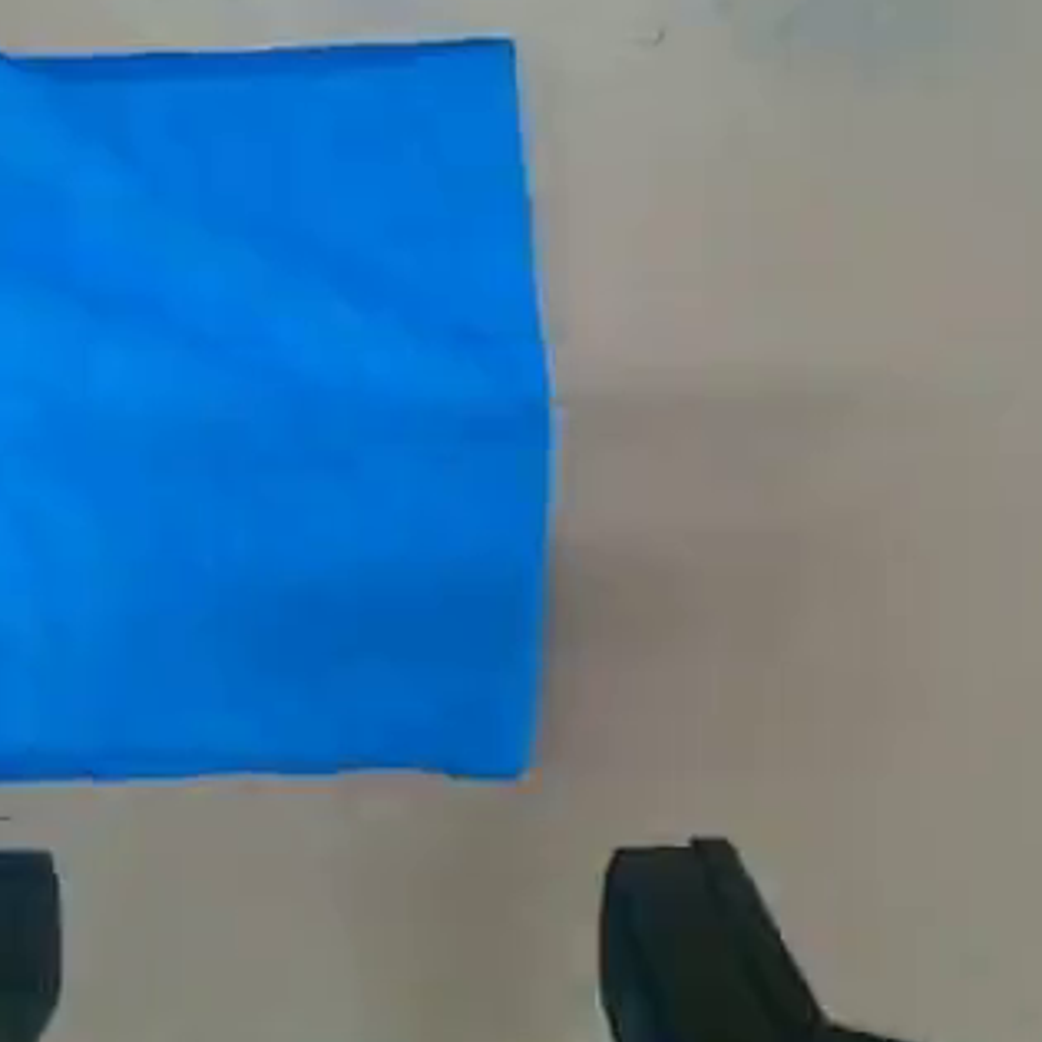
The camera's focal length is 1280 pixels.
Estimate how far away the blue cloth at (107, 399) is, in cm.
61.3
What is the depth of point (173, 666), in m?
0.626
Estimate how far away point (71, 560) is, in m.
0.613
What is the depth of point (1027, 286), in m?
0.593
